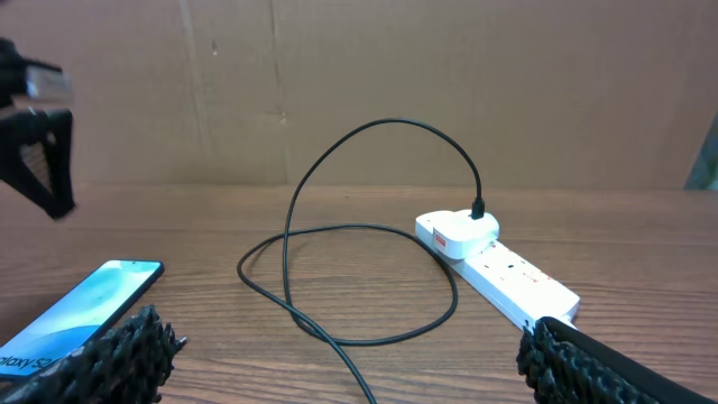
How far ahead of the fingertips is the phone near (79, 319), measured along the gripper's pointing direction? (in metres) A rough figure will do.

0.19 m.

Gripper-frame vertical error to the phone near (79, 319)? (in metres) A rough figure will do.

Down 0.18 m.

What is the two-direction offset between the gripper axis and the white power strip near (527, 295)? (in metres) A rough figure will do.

Right 0.16 m; down 0.15 m.

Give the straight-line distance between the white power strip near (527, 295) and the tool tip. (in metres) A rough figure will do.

0.29 m.

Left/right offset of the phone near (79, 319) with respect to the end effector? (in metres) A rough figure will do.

Left 0.27 m.

